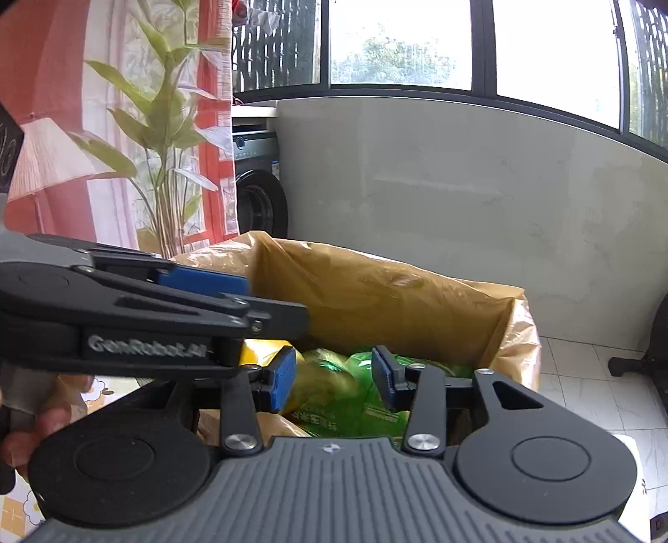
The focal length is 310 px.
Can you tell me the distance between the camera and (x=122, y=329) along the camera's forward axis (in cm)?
6.9

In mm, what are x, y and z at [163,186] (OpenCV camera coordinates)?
(-351, -188, 560)

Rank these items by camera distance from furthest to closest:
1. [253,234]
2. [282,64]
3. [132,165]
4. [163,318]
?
1. [282,64]
2. [132,165]
3. [253,234]
4. [163,318]

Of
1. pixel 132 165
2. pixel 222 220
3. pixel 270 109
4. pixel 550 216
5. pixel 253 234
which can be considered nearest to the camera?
pixel 253 234

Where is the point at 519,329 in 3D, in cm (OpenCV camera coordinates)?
(12.9, 3.6, 18.5)

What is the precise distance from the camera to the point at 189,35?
1.542 ft

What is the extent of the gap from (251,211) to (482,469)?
1296 mm

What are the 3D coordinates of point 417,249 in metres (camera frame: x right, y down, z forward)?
(0.376, -0.120, 1.346)

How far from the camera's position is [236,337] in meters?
0.095

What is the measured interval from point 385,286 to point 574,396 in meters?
1.208

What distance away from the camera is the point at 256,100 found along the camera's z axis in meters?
1.379

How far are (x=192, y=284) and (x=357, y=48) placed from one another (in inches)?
58.13

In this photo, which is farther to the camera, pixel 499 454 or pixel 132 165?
pixel 132 165

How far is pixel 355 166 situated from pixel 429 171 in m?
0.318

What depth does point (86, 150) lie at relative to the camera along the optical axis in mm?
382

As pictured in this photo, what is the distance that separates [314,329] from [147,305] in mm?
263

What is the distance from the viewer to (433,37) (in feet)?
3.368

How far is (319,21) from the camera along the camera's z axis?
1159 mm

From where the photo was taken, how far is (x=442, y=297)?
25.6 centimetres

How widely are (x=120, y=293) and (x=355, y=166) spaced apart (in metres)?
1.303

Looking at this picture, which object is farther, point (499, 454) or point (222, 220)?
point (222, 220)

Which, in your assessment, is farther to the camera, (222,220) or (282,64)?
(282,64)

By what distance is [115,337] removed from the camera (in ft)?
0.226
